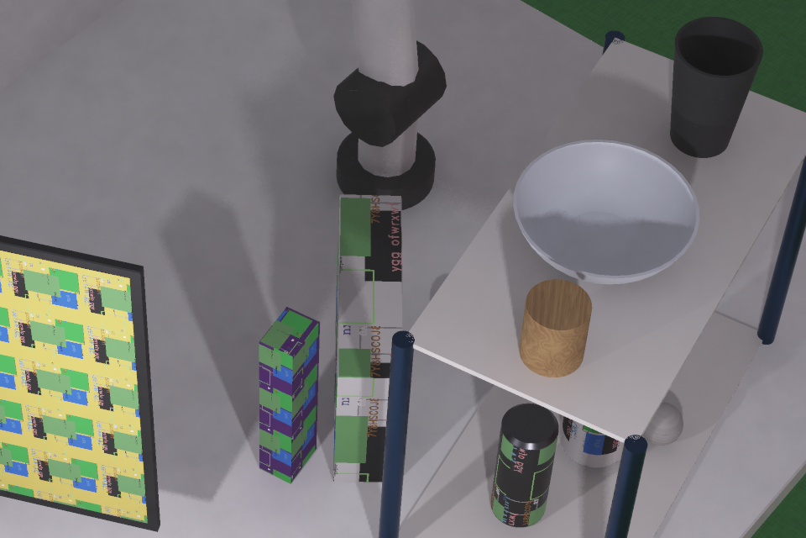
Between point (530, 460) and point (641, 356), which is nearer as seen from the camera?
point (641, 356)

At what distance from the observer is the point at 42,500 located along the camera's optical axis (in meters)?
1.98

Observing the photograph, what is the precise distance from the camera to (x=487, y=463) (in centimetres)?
214.0

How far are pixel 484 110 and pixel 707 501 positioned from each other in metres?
0.56

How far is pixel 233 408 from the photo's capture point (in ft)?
7.14

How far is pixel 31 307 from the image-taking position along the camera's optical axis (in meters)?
1.76

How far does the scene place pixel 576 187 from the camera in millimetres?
1935

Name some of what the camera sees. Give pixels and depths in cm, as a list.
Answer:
- cup [711, 82]: 189.9 cm
- ball [665, 425]: 213.3 cm

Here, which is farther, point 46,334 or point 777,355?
point 777,355

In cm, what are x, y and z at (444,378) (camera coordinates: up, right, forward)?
(-11.1, 4.2, 221.3)

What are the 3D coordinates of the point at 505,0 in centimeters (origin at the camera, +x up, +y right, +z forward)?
(31.6, 12.0, 258.4)

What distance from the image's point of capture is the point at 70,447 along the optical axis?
190.0 cm

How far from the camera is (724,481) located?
2146 mm

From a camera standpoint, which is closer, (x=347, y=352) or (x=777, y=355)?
(x=347, y=352)

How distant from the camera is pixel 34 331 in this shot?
1.79 meters

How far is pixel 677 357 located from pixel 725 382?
0.40m

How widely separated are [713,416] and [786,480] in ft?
0.32

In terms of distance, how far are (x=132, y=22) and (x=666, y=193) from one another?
84.7 cm
